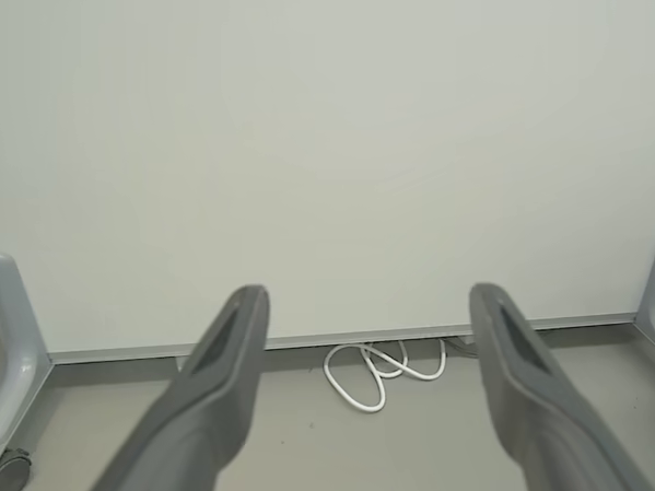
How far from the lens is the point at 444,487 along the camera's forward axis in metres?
0.65

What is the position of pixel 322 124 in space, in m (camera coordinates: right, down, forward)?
(-0.005, -0.148, 0.661)

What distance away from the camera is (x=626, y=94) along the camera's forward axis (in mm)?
661

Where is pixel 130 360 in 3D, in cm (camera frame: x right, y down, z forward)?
(-28.7, 17.0, 81.4)

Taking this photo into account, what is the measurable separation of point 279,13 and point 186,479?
1.981 ft

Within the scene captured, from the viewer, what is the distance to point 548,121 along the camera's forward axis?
0.67 m

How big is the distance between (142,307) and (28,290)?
0.14m

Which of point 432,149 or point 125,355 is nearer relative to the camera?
point 432,149

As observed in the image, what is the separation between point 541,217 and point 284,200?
0.36 m

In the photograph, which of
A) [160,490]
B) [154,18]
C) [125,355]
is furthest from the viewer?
[125,355]

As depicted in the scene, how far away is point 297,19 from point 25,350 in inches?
22.44

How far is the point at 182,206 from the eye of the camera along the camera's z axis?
2.303 ft

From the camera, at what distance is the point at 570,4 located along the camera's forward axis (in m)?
0.61

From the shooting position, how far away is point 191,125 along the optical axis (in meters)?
0.66

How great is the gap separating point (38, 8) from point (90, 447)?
1.769ft

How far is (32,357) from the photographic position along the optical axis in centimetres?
77.0

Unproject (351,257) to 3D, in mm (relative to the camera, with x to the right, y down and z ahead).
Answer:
(36, 17, 751)

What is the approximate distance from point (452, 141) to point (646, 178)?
0.977 ft

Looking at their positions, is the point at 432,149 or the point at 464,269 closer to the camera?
the point at 432,149

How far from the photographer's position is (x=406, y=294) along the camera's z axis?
30.90 inches

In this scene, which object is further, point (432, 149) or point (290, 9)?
point (432, 149)

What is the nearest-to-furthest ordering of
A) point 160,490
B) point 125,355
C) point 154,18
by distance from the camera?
point 160,490, point 154,18, point 125,355

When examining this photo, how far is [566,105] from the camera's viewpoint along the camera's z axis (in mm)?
664
